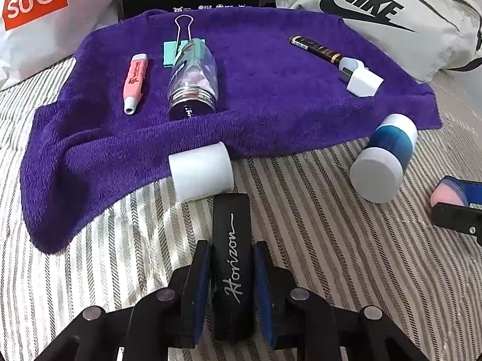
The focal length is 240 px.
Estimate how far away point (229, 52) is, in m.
0.235
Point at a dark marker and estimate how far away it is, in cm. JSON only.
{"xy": [318, 50], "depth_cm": 24.2}
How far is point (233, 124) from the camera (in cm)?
13.4
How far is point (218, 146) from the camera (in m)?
0.129
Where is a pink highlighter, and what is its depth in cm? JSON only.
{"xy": [134, 82], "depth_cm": 18.1}
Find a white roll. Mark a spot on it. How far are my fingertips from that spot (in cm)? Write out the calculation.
Where the fingertips would meet: pixel (230, 249), depth ≈ 13.1 cm
White roll: pixel (201, 169), depth ≈ 12.4 cm
Forward = object depth − fingertip depth = 12.4 − 13.1 = -0.7 cm
Right of the fingertips ≈ -1.5 cm
Down from the fingertips ≈ -4.3 cm
Distance = √(forward² + right² + down²) = √((-0.7)² + (-1.5)² + (-4.3)²) = 4.6 cm
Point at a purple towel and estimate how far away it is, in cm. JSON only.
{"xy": [274, 110], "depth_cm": 13.7}
